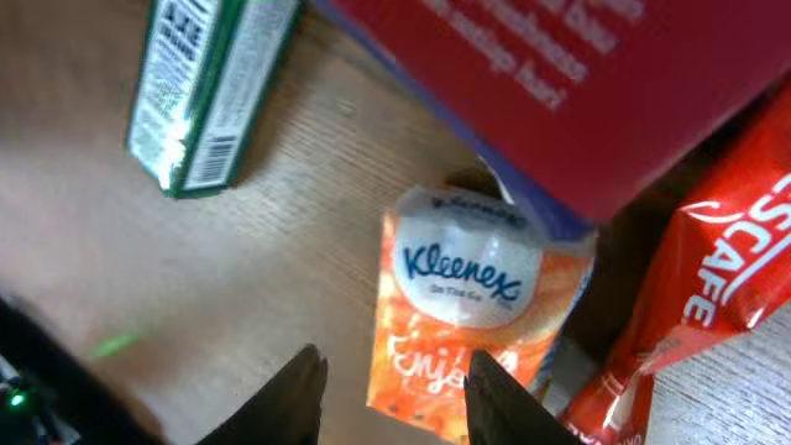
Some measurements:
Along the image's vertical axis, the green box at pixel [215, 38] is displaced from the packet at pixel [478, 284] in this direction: up.
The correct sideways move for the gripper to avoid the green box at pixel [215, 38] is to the right.
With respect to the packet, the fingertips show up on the left side of the frame.
